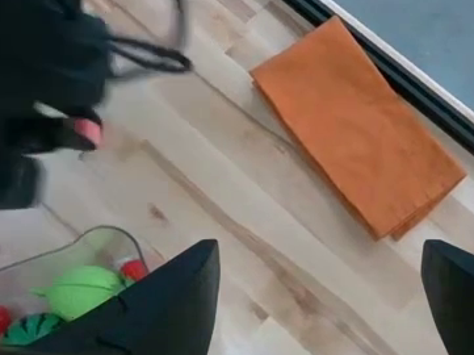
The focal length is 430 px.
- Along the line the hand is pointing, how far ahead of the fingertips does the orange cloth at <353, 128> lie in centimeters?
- Around 36.0 cm to go.
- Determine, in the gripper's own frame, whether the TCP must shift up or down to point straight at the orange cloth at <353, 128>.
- Go down.
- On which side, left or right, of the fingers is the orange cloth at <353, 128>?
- Right, no doubt.
